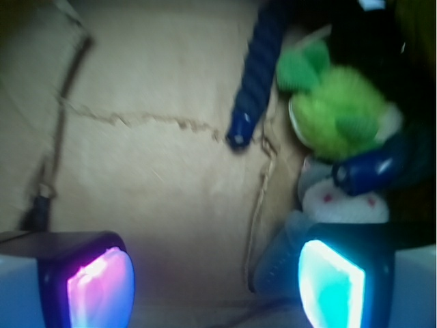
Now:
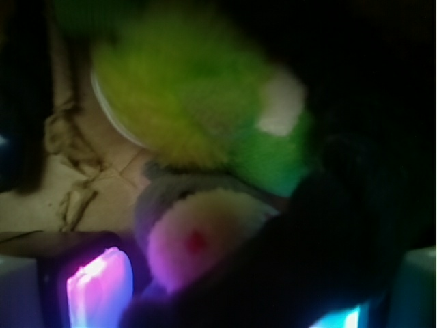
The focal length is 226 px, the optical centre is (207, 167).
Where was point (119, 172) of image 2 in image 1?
[286, 158]
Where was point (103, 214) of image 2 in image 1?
[273, 179]
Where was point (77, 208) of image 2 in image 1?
[260, 172]
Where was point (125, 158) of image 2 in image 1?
[291, 151]
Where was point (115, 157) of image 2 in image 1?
[285, 149]
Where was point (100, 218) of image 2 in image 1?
[271, 180]
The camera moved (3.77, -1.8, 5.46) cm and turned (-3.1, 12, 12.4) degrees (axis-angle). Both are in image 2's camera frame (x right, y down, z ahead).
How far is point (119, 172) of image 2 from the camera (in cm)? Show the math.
Match in image 1: (286, 158)
Lens distortion: small
Corrected for the turn = (286, 158) rotated by (3.1, -12, -12.4) degrees = (232, 135)
Disparity in x = 232 - 119 = 113 px
Pixels from centre = 232 - 207 = 25 px
Depth = (focal length * move right - pixels from centre * move ahead) / disparity = (226 * 3.77 - 25 * 5.46) / 113 = (852.02 - 136.5) / 113 = 715.52 / 113 = 6.3 cm
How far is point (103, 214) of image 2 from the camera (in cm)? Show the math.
Match in image 1: (273, 179)
Lens distortion: small
Corrected for the turn = (273, 179) rotated by (3.1, -12, -12.4) degrees = (224, 158)
Disparity in x = 224 - 103 = 121 px
Pixels from centre = 224 - 207 = 17 px
Depth = (focal length * move right - pixels from centre * move ahead) / disparity = (226 * 3.77 - 17 * 5.46) / 121 = (852.02 - 92.82) / 121 = 759.2 / 121 = 6.3 cm
